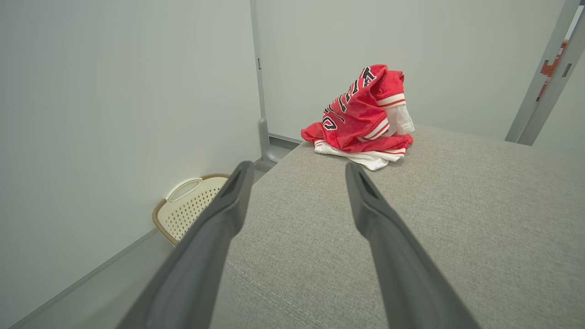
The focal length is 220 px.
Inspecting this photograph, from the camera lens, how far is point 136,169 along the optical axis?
1.734ft

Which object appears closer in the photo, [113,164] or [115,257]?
[113,164]

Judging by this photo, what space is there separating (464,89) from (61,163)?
1.041 metres

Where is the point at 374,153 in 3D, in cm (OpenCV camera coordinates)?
(13.4, -0.7, 36.2)

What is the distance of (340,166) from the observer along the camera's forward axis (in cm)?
36.7

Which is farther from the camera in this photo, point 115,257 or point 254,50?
point 254,50

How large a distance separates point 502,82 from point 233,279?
86.0 cm

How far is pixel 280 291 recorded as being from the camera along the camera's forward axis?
22.4cm

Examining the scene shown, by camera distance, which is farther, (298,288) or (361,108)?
(361,108)

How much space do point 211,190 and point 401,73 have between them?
60.8 centimetres

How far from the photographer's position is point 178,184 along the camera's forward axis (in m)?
0.637

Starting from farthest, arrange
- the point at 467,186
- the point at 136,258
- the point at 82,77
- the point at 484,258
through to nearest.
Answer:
the point at 136,258 → the point at 82,77 → the point at 467,186 → the point at 484,258

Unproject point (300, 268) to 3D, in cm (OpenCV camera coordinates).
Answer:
(0.9, 11.8, 23.7)

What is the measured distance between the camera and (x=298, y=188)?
32.9 cm

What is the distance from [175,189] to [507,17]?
3.358 feet

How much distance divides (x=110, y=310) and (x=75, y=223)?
0.724ft

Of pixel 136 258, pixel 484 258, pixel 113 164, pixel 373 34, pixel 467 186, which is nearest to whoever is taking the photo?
pixel 484 258

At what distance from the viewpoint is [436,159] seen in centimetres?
36.7

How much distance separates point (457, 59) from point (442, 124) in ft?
0.676

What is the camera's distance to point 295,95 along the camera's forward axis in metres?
0.978

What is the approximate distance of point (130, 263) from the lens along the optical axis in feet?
1.888

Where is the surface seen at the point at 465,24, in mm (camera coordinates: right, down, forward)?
(498, -381, 613)

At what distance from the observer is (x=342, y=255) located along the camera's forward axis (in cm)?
24.1
